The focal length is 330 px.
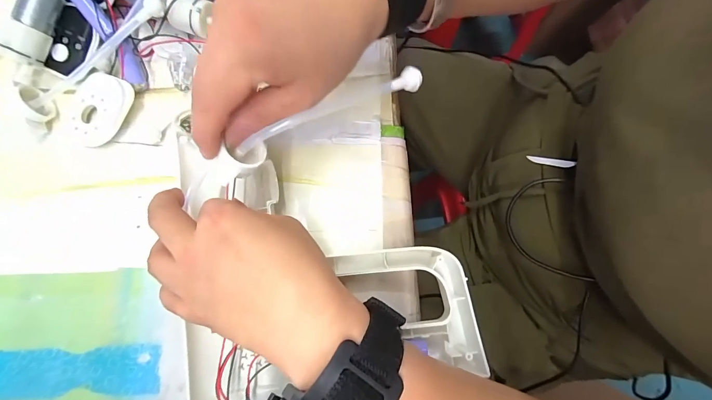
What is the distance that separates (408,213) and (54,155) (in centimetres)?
27.2

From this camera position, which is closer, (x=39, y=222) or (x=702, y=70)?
(x=702, y=70)

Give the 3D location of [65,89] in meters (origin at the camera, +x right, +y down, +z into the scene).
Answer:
(-0.230, -0.087, 0.264)

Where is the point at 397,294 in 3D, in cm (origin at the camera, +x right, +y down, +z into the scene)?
(3.0, 6.8, 24.0)

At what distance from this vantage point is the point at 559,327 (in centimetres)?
33.2

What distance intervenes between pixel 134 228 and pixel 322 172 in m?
0.146

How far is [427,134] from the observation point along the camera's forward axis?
54.1 centimetres

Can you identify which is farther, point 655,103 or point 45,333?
point 45,333

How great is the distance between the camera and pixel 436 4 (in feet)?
0.630

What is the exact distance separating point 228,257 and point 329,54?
4.41 inches

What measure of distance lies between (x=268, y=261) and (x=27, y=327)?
0.209 meters

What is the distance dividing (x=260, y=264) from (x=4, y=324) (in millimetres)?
219

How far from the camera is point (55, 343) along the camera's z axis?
23.2cm

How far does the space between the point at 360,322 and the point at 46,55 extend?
1.044 ft

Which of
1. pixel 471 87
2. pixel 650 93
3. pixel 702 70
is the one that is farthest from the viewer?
pixel 471 87

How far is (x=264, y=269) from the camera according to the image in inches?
6.29

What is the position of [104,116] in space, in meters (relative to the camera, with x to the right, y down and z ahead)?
(-0.190, -0.063, 0.253)

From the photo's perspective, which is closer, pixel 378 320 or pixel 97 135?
pixel 378 320

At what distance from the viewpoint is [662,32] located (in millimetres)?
166

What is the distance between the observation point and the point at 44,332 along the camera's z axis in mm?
233

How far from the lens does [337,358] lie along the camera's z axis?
146mm

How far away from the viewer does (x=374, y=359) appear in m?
0.148

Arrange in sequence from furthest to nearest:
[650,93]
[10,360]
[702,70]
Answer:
[10,360] > [650,93] > [702,70]
